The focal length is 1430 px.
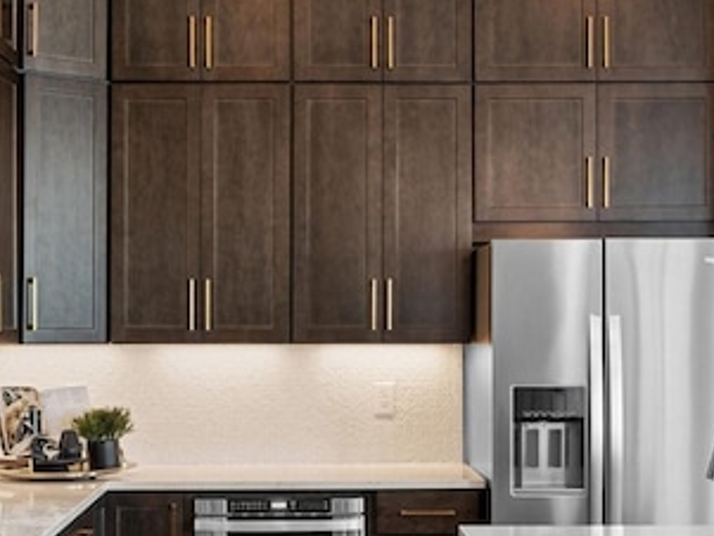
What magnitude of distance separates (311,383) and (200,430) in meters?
0.48

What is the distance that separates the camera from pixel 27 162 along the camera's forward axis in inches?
201

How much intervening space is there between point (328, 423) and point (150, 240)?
1042 millimetres

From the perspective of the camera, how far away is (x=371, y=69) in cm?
537

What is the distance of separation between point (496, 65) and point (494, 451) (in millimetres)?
1466

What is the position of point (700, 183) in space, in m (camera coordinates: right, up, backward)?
(1.28, 0.31, -5.35)

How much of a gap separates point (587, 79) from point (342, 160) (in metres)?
0.96

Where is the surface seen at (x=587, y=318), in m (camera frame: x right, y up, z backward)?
(0.78, -0.17, -4.89)

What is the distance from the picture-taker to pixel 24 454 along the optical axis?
17.0 feet

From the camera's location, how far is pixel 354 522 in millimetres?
5021

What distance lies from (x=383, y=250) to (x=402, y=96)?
1.90 feet

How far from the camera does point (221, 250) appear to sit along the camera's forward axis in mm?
5338

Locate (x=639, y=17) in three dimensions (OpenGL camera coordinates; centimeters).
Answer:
(105, 93, -538)

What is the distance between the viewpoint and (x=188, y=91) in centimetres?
535

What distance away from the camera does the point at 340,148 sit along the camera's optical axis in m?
5.36

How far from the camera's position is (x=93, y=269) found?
17.3 feet

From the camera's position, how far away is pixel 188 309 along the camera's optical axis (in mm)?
5335

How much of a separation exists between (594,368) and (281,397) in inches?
54.6
